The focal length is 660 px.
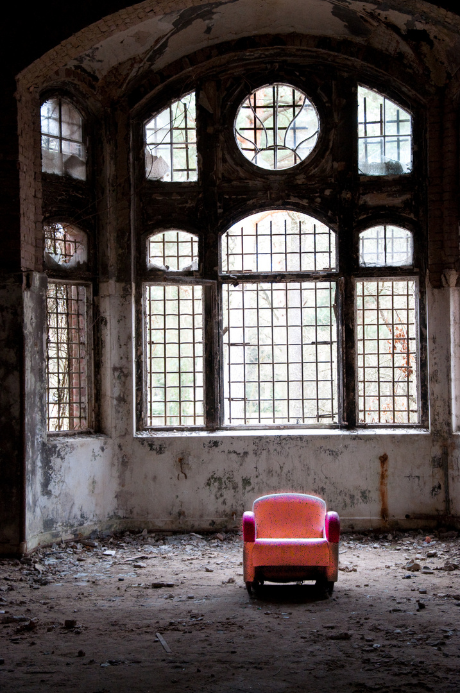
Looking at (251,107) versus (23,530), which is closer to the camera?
(23,530)

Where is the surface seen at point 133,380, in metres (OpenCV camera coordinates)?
(-1.08, 0.38, 7.39)

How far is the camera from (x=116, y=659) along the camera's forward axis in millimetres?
3996

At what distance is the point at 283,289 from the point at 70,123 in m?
2.99

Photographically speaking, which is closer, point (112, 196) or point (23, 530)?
point (23, 530)

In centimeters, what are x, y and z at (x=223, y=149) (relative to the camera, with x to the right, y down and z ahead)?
(-7, -226, 759)

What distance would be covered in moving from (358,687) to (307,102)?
20.1ft

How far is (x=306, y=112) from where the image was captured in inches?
298

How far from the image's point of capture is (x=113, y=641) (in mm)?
4309

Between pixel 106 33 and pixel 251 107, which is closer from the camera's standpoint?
pixel 106 33

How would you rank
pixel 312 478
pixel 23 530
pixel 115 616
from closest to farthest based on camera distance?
pixel 115 616 < pixel 23 530 < pixel 312 478

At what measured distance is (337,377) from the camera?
7.52 metres

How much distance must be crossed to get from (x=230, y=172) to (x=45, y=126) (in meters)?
2.07

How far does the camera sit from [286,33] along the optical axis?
7.35 meters

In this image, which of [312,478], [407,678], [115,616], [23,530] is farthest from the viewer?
[312,478]

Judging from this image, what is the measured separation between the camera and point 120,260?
293 inches

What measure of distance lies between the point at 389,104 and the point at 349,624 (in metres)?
5.63

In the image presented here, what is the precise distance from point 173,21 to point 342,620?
587 centimetres

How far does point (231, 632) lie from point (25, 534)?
259cm

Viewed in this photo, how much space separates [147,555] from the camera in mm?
6598

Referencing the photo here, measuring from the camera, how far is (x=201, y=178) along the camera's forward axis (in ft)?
24.8

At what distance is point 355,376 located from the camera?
24.5 ft

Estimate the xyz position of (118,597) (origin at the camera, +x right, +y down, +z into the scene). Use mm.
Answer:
(-897, 2018, 5312)
